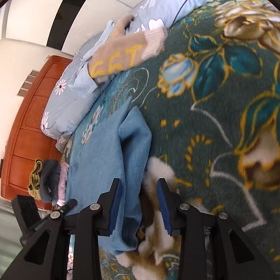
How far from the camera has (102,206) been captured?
7.8 cm

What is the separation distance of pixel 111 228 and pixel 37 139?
50.38 inches

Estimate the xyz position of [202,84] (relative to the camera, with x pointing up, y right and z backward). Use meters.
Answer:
(0.057, 0.063, -0.115)

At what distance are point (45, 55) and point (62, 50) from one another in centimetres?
27.0

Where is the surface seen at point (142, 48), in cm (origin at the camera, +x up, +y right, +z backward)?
(20.6, 0.6, -24.4)

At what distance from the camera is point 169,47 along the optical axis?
18.4 cm

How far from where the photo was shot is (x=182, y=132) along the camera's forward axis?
12.3 centimetres

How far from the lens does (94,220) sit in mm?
65

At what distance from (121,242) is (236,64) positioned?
20.6 centimetres

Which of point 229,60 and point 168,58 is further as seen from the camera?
point 168,58

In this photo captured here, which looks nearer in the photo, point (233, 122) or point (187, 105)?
point (233, 122)

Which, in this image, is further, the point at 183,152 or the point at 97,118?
the point at 97,118

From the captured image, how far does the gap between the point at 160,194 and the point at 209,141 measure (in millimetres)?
58

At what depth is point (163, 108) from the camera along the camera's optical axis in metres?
0.156

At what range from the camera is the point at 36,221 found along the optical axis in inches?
7.17

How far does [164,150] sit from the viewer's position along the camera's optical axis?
0.135 m

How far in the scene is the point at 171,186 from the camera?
0.114m
